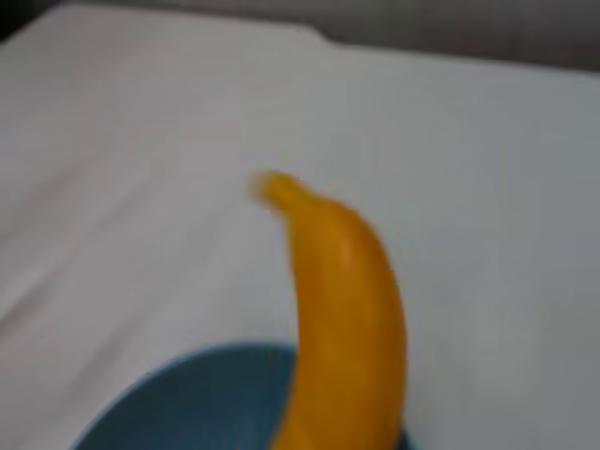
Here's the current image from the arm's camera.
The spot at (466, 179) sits 38.0 cm from the camera.
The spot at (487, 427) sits 26.3 cm from the camera.
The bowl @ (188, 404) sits 26.8 cm from the camera.
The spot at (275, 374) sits 26.4 cm from the camera.
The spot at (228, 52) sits 57.0 cm from the camera.
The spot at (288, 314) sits 33.0 cm from the camera.
